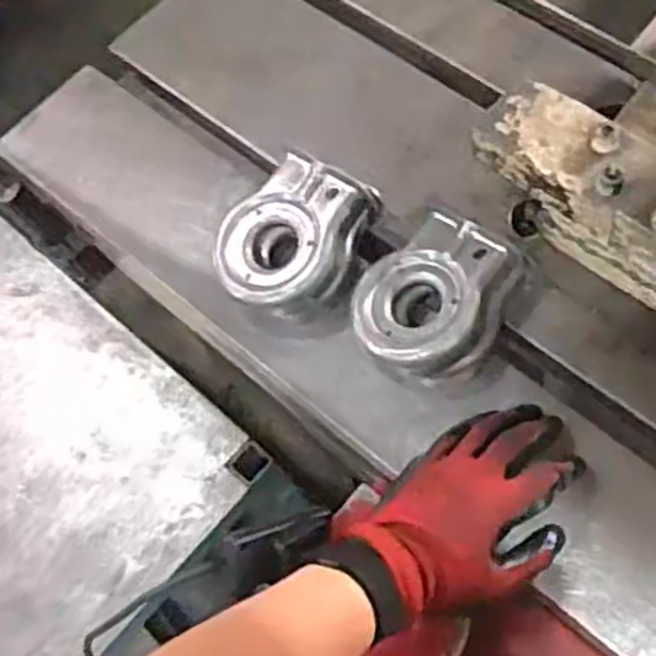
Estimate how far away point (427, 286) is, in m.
0.585
